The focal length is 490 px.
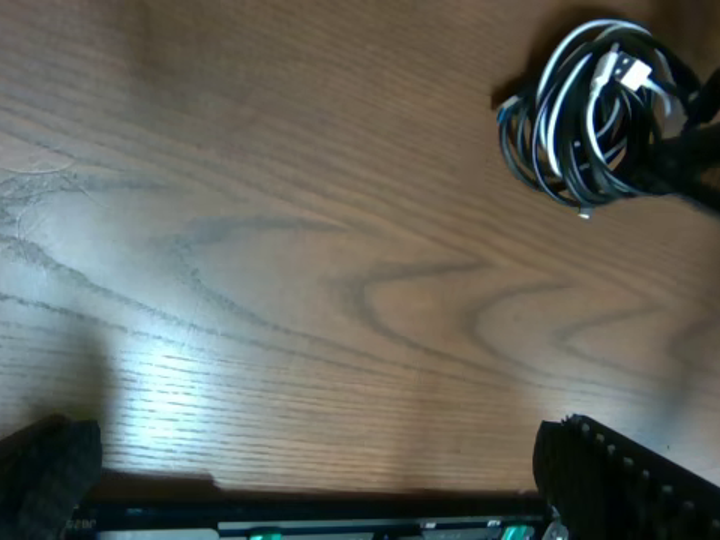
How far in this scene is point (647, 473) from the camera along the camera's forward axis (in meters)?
0.075

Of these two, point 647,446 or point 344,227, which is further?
point 647,446

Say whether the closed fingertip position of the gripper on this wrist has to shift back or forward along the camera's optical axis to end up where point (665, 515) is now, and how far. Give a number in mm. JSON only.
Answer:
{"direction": "back", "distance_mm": 24}

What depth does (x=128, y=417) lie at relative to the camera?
0.919 feet

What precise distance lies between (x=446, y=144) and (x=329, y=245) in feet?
0.305

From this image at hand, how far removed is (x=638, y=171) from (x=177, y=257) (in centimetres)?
26.9

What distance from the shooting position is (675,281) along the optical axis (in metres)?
0.432

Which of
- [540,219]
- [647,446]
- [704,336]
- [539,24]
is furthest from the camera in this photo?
[647,446]

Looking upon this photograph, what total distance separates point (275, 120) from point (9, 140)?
0.125 m

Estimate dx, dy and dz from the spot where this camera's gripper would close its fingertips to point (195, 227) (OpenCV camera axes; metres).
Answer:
(-0.080, -0.057, 0.162)

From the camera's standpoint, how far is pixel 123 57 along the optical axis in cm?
21.6

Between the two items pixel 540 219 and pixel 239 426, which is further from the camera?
pixel 540 219

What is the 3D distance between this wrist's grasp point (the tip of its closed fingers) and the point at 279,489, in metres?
0.285

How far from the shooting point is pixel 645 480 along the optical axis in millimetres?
75

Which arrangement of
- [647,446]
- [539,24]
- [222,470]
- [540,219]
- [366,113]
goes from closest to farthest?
1. [366,113]
2. [539,24]
3. [222,470]
4. [540,219]
5. [647,446]

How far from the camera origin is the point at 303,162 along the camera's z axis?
10.53 inches

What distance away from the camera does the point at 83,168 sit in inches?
8.85

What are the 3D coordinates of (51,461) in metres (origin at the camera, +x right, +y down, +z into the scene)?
(-0.055, 0.034, 0.082)

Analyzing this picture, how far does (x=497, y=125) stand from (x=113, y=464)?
0.316 m

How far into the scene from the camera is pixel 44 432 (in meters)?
0.080

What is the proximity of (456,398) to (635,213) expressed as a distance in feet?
0.636

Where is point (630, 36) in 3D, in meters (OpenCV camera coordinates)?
(0.157, -0.136, 0.295)

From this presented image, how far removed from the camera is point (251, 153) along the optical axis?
25.4 cm

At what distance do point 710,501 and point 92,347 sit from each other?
272 mm

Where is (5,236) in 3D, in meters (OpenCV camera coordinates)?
(-0.172, -0.016, 0.221)

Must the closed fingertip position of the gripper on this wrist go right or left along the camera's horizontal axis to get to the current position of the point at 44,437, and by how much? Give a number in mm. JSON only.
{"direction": "left", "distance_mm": 46}
